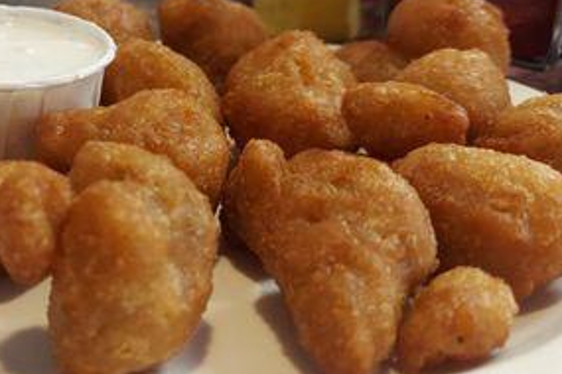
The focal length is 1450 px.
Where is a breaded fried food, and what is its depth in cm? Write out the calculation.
Location: (334, 249)
Edge pixels: (271, 142), (389, 355)
Size in the image = √((389 − 271)² + (355 − 142)²) = 244 px
Actual size ≈ 5.1 cm
Depth = focal length × actual size ÷ size in the image = 1450 × 5.1 ÷ 244 = 30.3 cm
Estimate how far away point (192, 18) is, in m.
0.43
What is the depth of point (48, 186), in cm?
28.9
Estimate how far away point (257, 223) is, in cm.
32.6
